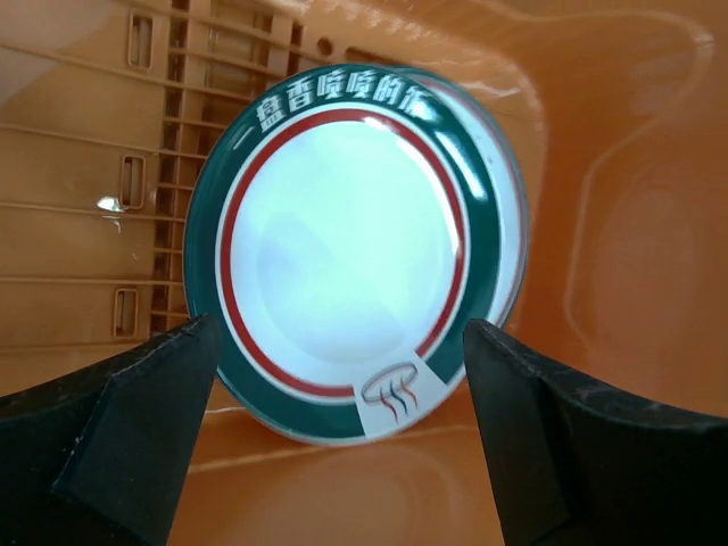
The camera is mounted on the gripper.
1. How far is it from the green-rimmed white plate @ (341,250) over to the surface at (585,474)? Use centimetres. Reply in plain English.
As the crow flies, the green-rimmed white plate @ (341,250) to the surface at (585,474) is 15.8cm.
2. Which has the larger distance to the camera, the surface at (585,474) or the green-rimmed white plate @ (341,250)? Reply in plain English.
Ranking the surface at (585,474) and the green-rimmed white plate @ (341,250) by depth, the farther comes out as the green-rimmed white plate @ (341,250).
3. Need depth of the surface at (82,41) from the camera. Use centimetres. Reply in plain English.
Measured from the camera, the surface at (82,41) is 19.0cm away.
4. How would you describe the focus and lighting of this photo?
The image is slightly soft, with bright glare reflecting off the shiny surfaces.
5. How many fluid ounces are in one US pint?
16 fluid ounces
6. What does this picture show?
Two dark gripper fingers are positioned over stacked round plates, the top one white with a green rim and a red ring, in an orange plastic container.
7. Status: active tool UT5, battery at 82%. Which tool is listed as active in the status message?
The active tool is UT5.
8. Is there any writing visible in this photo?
Yes, Chinese characters
